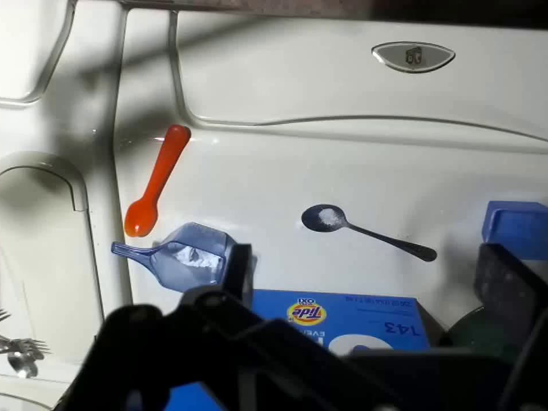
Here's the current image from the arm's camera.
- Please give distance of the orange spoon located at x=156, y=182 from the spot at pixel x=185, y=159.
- 4.6 cm
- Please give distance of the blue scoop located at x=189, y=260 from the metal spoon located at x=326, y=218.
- 17.6 cm
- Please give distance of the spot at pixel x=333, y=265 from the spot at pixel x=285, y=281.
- 6.8 cm
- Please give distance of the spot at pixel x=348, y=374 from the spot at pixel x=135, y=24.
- 52.7 cm
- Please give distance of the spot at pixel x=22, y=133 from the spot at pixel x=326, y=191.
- 36.8 cm
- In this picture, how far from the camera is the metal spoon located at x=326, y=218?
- 51.4 cm
